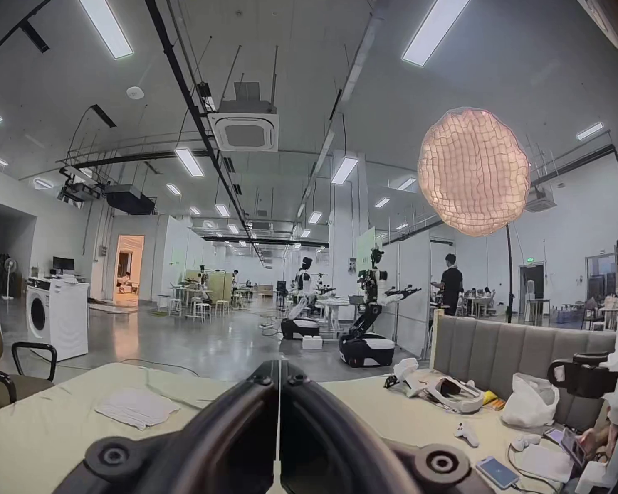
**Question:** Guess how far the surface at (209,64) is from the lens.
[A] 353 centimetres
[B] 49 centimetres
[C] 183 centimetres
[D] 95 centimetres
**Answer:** A

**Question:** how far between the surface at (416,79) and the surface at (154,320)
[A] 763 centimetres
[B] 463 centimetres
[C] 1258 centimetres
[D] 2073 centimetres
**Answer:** A

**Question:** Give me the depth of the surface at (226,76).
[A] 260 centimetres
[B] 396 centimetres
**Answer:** B

